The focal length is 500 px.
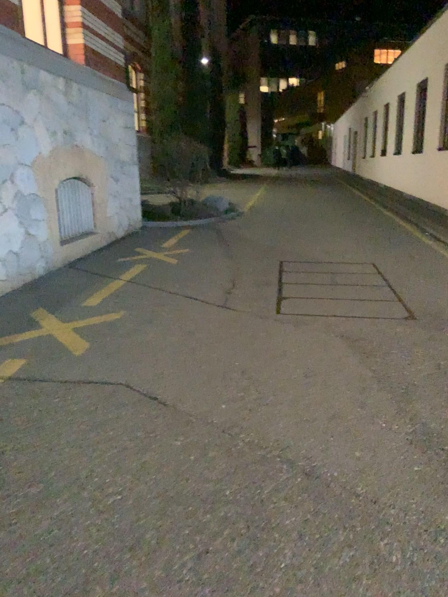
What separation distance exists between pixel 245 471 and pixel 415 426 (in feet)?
3.21

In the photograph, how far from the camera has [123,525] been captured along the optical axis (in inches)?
75.2

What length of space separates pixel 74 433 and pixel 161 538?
0.88 m

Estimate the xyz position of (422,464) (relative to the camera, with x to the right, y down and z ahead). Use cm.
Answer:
(92, 79, 229)

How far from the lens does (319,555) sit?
5.79 ft

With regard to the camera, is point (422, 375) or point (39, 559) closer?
point (39, 559)

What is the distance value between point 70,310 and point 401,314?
2914 millimetres

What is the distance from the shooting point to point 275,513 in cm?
198

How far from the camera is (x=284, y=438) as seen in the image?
250 centimetres

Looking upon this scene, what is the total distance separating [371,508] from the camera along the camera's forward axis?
6.56 feet

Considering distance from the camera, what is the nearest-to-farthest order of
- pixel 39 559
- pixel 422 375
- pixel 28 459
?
1. pixel 39 559
2. pixel 28 459
3. pixel 422 375

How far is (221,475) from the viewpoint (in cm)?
221

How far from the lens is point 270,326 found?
13.2 feet

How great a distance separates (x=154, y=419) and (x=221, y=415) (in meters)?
0.37

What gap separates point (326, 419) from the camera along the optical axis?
8.75 ft

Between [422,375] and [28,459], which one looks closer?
[28,459]

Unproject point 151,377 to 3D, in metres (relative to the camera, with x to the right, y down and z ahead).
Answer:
(-0.45, 0.54, 3.14)

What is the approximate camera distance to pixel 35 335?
3822 mm

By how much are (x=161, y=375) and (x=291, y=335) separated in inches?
45.6

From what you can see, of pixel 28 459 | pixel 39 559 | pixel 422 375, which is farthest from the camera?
pixel 422 375

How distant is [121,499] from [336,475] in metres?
0.94

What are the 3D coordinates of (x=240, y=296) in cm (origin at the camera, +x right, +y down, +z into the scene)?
(17, 4, 481)
